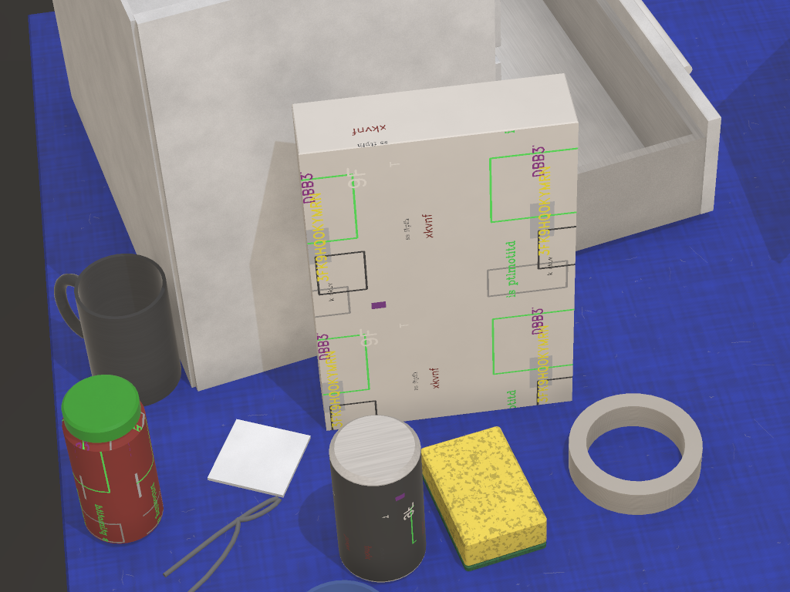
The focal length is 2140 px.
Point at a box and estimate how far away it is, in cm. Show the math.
Position in the image: (441, 247)
Edges: (308, 267), (574, 237)
Span in the image = sqrt((574 - 308)^2 + (267 - 237)^2) = 268 px
Actual span: about 19.9 cm
Depth = focal length * actual span / span in the image = 2140 * 19.9 / 268 = 158.9 cm
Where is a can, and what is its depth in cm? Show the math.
Position in the image: (378, 497)
Edges: (334, 501), (423, 495)
Span in the image = sqrt((423 - 334)^2 + (501 - 495)^2) = 89 px
Actual span: about 6.5 cm
Depth = focal length * actual span / span in the image = 2140 * 6.5 / 89 = 156.3 cm
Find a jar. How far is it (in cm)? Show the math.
Position in the image: (112, 459)
Edges: (72, 468), (152, 449)
Span in the image = sqrt((152 - 72)^2 + (468 - 449)^2) = 82 px
Actual span: about 6.0 cm
Depth = focal length * actual span / span in the image = 2140 * 6.0 / 82 = 156.6 cm
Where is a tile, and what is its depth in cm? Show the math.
Position in the image: (259, 458)
Edges: (221, 449), (297, 466)
Span in the image = sqrt((297 - 221)^2 + (466 - 449)^2) = 78 px
Actual span: about 6.4 cm
Depth = focal length * actual span / span in the image = 2140 * 6.4 / 78 = 175.6 cm
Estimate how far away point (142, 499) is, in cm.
160.0
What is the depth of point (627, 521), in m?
1.626
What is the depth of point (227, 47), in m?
1.508
